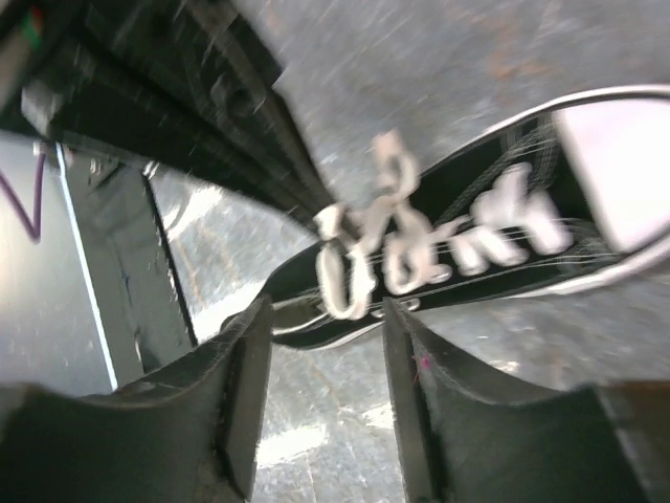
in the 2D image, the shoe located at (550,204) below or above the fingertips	above
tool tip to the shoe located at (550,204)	4.2 in
